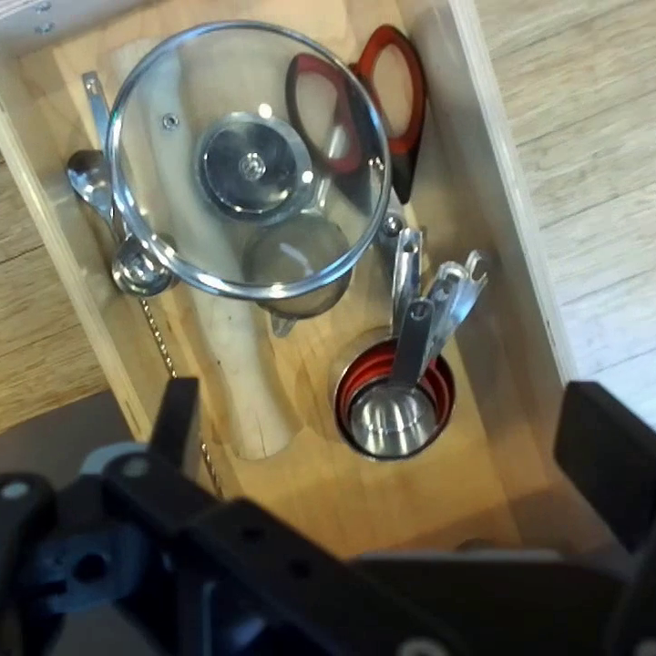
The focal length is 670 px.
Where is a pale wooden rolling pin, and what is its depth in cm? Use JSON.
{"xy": [236, 343], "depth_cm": 44.3}
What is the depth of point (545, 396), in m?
0.444
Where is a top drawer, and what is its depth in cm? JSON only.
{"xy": [476, 490], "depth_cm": 52.4}
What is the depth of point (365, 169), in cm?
43.8
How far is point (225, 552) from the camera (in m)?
0.087
